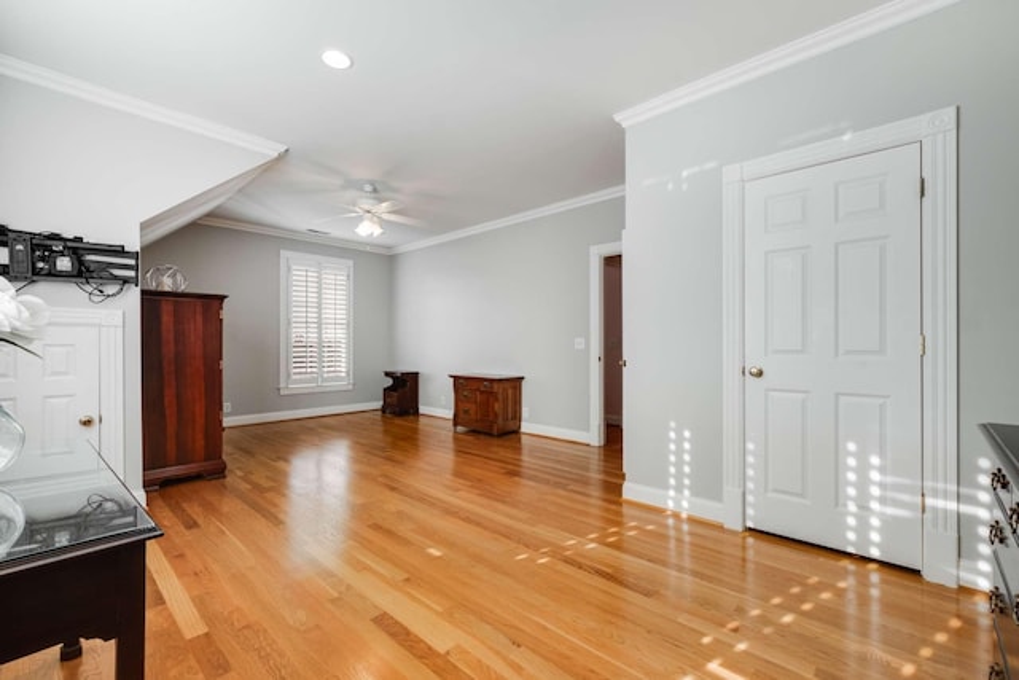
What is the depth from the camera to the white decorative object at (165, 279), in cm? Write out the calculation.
Opposite edges: (144, 278), (186, 279)
Physical size across the view ≈ 34.7 cm
Size in pixels = √((186 − 144)² + (279 − 278)²) = 42 px
Focal length ≈ 460 px
Depth = focal length × physical size / size in pixels = 460 × 34.7 / 42 = 380.0 cm
